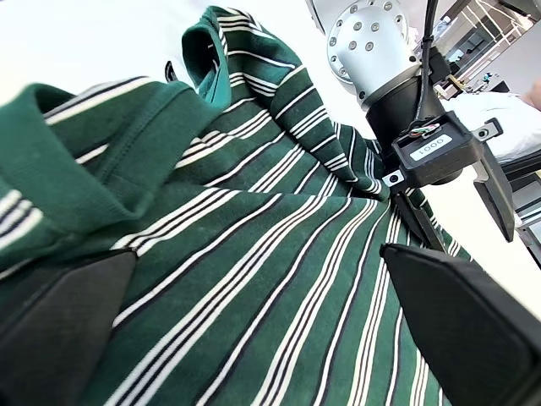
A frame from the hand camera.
Input: Looking at this photo, what's the depth of the surface at (225, 30)? Measure in metres. Answer in a sentence.
Output: The distance from the camera to the surface at (225, 30) is 0.180 metres.
Input: Given the surface at (206, 214) and the surface at (412, 95), return the one closer to the camera. Answer in a sentence.
Output: Between the surface at (206, 214) and the surface at (412, 95), the one that comes first in depth is the surface at (206, 214).
Input: how far apart the surface at (228, 172) and the surface at (225, 30)
Measure in metres. Answer in a sentence.
Output: The surface at (228, 172) and the surface at (225, 30) sit about 0.112 metres from each other.
Input: What is the depth value of the surface at (467, 157)? Measure in metres. Answer in a sentence.
Output: The camera depth at the surface at (467, 157) is 0.162 metres.
